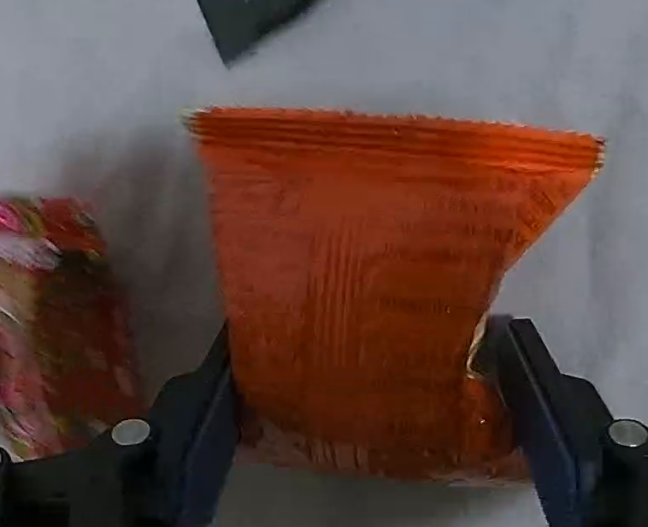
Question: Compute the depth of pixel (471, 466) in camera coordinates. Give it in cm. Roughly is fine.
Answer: Pixel (471, 466) sits about 9 cm away.

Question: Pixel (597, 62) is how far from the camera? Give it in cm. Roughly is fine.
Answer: It's 9 cm away.

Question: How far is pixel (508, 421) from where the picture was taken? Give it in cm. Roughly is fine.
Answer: Around 9 cm.

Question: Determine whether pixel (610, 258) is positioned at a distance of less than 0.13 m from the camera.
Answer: yes

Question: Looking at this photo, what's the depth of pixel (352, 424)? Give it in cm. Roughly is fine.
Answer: Close to 9 cm.

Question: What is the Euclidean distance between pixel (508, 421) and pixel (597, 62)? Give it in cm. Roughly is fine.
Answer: I'd say 7 cm.

